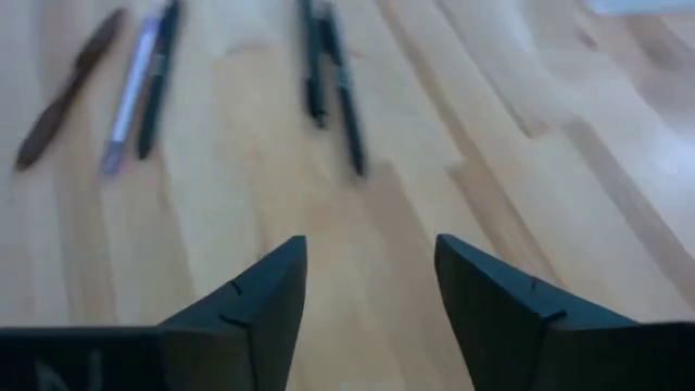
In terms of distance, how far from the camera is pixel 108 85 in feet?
0.824

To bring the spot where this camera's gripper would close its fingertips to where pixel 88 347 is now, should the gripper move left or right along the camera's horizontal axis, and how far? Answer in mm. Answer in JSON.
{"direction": "left", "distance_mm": 35}

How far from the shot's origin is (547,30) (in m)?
0.258

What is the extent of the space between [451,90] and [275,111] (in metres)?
0.120

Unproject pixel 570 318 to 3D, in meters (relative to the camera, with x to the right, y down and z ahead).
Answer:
(0.039, 0.021, 0.060)

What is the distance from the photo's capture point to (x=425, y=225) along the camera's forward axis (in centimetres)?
20.7

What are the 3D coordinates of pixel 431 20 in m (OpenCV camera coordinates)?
(0.064, -0.132, 0.265)

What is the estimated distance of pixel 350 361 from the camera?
182 mm

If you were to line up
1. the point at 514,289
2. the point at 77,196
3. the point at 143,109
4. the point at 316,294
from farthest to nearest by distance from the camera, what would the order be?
the point at 143,109, the point at 77,196, the point at 316,294, the point at 514,289

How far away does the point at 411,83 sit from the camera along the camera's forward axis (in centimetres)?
24.4

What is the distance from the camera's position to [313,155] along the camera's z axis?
0.226 metres

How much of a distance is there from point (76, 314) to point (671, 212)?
346mm

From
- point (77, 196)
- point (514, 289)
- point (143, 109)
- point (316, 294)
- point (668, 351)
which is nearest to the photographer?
point (668, 351)

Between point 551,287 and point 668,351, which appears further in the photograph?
point 551,287

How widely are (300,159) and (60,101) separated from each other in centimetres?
17.4

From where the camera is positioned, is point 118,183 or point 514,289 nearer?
point 514,289

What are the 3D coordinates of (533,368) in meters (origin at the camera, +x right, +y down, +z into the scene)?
(0.034, 0.031, 0.063)

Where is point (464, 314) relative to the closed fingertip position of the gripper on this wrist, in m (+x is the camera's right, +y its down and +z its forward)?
(0.019, 0.011, -0.021)

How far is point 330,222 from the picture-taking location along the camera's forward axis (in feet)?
0.688

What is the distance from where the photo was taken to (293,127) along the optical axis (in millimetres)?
233

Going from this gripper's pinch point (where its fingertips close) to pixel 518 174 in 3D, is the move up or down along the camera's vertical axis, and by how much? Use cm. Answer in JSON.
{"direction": "up", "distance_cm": 3.2}

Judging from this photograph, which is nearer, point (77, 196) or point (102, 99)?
point (77, 196)

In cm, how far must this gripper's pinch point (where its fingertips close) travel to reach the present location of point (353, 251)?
9.5

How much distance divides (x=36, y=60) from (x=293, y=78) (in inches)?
7.72

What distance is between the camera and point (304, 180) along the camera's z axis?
0.219 m

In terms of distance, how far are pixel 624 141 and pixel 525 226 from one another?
92 mm
